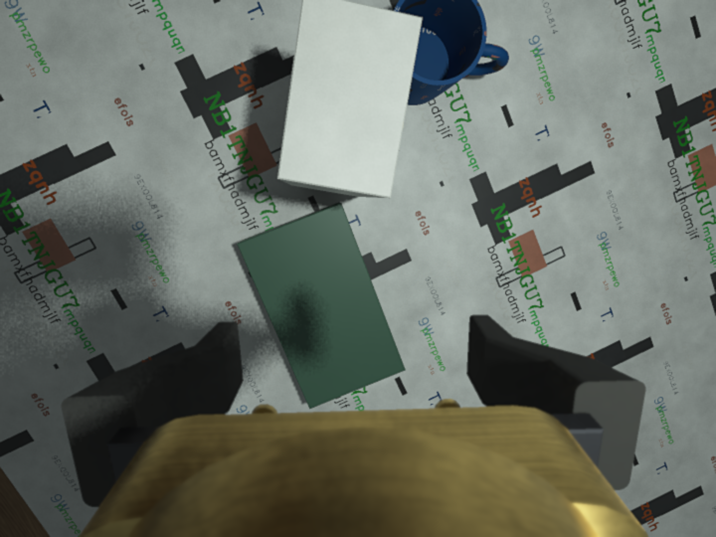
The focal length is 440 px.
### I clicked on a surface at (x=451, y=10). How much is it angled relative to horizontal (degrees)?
89

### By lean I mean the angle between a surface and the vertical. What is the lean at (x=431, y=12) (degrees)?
1

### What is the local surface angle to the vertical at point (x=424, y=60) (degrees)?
90

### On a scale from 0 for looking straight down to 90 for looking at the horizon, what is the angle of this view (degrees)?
11

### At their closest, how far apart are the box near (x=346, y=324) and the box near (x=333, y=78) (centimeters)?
0.8

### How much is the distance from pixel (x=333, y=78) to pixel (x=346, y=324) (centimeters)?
22.5

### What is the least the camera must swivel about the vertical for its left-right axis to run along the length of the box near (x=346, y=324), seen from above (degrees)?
69

